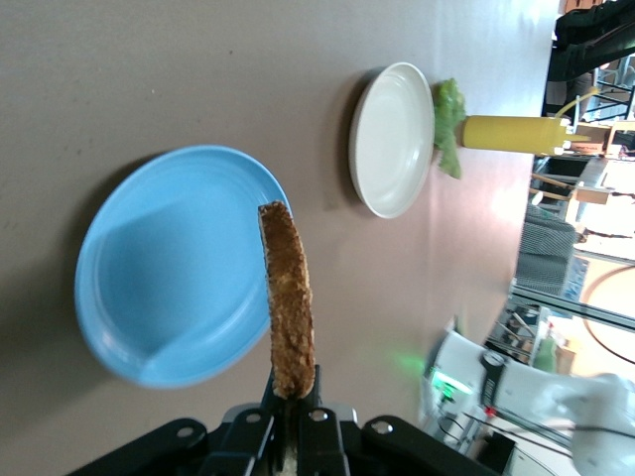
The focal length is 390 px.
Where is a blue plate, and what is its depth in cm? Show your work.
Position in the image: (171, 282)
Endpoints: (157, 385), (197, 146)
Apparent size = sqrt((197 - 157)^2 + (385 - 146)^2) = 242 px
Physical size: about 19.6 cm
Distance from the camera = focal length * physical size / apparent size = 390 * 19.6 / 242 = 31.6 cm
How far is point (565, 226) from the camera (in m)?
2.000
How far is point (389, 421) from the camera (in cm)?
11.0
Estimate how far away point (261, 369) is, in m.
0.442
